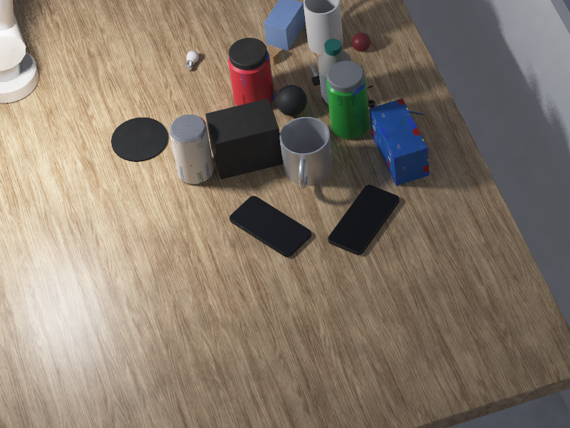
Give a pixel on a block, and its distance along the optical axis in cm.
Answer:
(274,55), 429.9 cm

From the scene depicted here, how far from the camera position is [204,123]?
4071 mm

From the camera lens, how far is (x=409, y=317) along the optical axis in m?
3.919

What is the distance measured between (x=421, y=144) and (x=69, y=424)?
0.790 m

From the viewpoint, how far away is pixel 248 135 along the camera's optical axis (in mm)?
4077

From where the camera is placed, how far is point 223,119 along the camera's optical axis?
13.472 ft

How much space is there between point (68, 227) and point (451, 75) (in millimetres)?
1199

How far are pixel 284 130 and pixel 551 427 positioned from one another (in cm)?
109.1

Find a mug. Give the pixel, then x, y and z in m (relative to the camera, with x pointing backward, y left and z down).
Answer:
[306, 151], at (-4.166, -0.039, -0.112)

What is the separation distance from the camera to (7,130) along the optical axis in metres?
4.266

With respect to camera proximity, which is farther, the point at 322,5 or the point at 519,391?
the point at 322,5

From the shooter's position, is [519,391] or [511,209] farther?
[511,209]

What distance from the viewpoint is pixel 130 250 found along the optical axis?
13.329 ft

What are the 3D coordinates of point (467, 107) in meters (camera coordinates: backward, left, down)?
(-4.938, -0.388, -0.227)

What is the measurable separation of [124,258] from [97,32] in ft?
1.822

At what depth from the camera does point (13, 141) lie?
424.7 cm

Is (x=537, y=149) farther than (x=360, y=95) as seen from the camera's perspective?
Yes

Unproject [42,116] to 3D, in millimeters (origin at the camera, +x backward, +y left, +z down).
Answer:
(-4280, 448, -180)

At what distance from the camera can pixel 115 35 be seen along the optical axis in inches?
173.06
